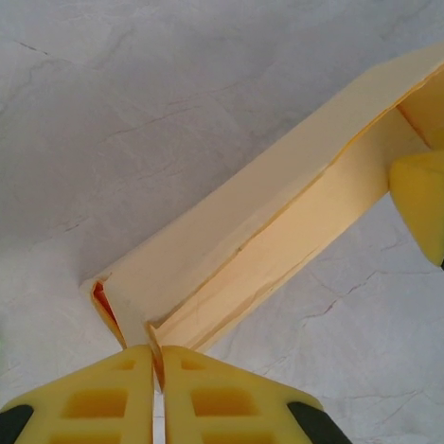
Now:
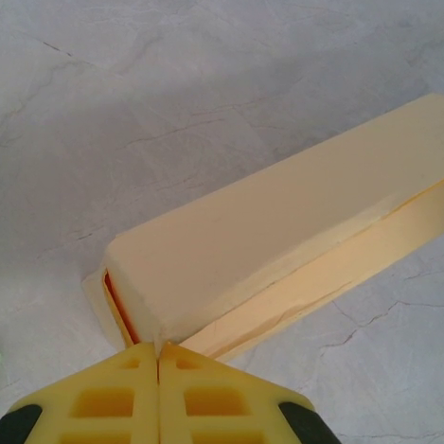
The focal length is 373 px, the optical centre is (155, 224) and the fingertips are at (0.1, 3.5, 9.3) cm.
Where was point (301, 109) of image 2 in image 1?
[275, 91]
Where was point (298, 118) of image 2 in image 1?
[273, 101]
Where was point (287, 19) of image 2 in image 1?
[258, 2]
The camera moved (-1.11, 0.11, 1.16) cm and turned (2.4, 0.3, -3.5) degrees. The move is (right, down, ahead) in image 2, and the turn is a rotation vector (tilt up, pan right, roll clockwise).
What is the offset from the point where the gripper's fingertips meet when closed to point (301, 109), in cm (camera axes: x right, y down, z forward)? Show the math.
Match in image 1: (275, 91)
Lens distortion: small
With the camera's turn undone = (275, 91) rotated by (-2.4, -0.3, 3.5) degrees = (279, 116)
Parallax in x = 279 − 301 = -22 px
Pixels from centre = 279 − 155 = 124 px
Depth = (focal length × move right − pixels from centre × move ahead) / parallax = (373 × (-1.11) − 124 × 1.16) / (-22) = (-414.03 − 143.84) / (-22) = -557.87 / (-22) = 25.4 cm
Right of the camera = (x − centre x) × depth / focal length = (301 − 155) × 25.4 / 373 = 9.9 cm
Down from the camera = (y − centre y) × depth / focal length = (109 − 224) × 25.4 / 373 = -7.8 cm
From the fingertips = (right, down, depth) − fingertips = (9.9, -7.8, 25.4) − (0.1, 3.5, 9.3) = (9.8, -11.3, 16.1) cm
Between the fingers? no
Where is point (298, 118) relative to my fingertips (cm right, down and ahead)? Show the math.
Match in image 1: (273, 101)
Lens distortion: small
With the camera's turn undone = (273, 101) rotated by (-2.4, -0.3, 3.5) degrees = (276, 126)
Parallax in x = 276 − 298 = -22 px
Pixels from centre = 276 − 155 = 121 px
Depth = (focal length × move right − pixels from centre × move ahead) / parallax = (373 × (-1.11) − 121 × 1.16) / (-22) = (-414.03 − 140.36) / (-22) = -554.39 / (-22) = 25.2 cm
Right of the camera = (x − centre x) × depth / focal length = (298 − 155) × 25.2 / 373 = 9.7 cm
Down from the camera = (y − centre y) × depth / focal length = (118 − 224) × 25.2 / 373 = -7.2 cm
From the fingertips = (right, down, depth) − fingertips = (9.7, -7.2, 25.2) − (0.1, 3.5, 9.3) = (9.6, -10.7, 15.9) cm
Between the fingers? no
